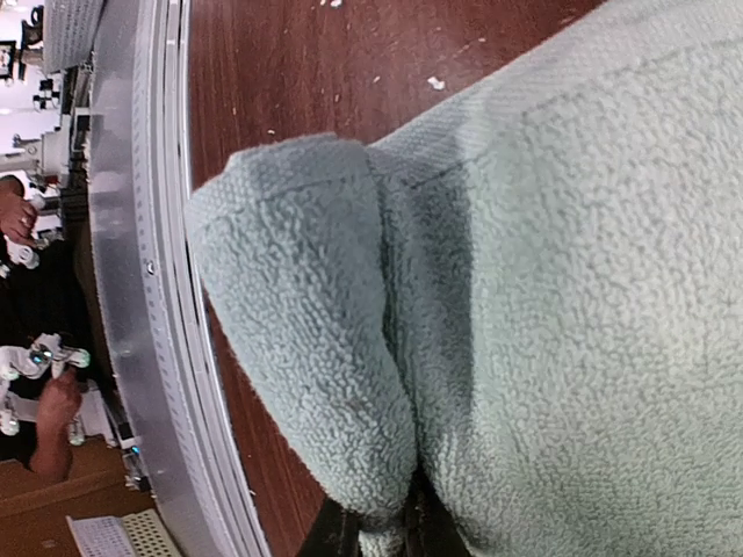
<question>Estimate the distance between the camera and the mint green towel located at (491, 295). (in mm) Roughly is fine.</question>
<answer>69 mm.</answer>
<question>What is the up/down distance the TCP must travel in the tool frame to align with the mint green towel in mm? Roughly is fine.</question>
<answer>Up by 56 mm.</answer>
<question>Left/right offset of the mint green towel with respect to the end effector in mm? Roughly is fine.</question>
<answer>Right by 19 mm.</answer>
